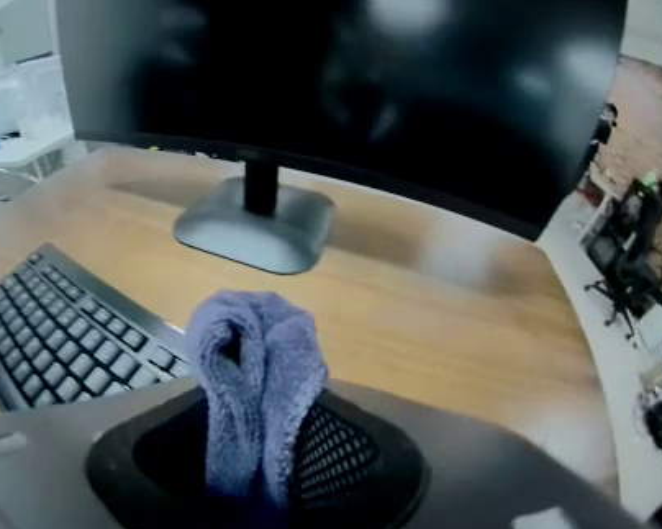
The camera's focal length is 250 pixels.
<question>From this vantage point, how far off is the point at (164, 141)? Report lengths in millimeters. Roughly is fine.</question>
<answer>222</answer>
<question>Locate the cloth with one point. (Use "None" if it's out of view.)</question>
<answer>(259, 380)</answer>
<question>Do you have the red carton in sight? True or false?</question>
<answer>false</answer>
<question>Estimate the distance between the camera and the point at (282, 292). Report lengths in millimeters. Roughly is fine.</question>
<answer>232</answer>
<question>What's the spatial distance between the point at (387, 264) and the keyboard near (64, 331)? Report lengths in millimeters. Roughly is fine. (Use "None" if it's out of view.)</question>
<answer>326</answer>
